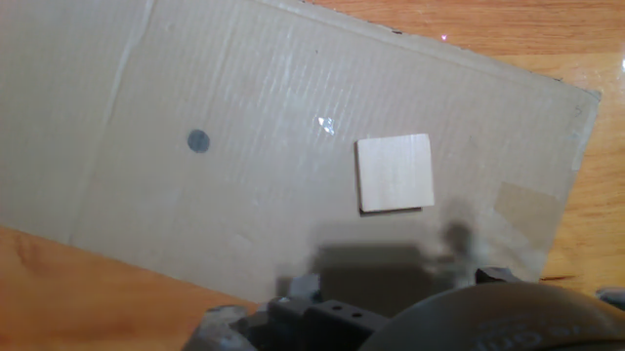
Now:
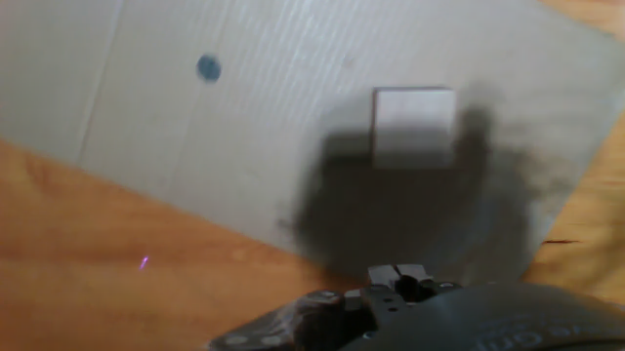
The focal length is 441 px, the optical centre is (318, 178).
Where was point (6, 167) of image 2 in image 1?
out of view
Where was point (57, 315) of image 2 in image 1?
out of view
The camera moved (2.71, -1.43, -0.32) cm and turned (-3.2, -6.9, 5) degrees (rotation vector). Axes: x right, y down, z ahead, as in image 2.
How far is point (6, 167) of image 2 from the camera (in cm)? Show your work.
Same point in image 1: out of view, so can't triangulate
Depth ≈ 42.3 cm
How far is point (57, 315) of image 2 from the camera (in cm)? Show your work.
Same point in image 1: out of view, so can't triangulate
Depth ≈ 46.1 cm
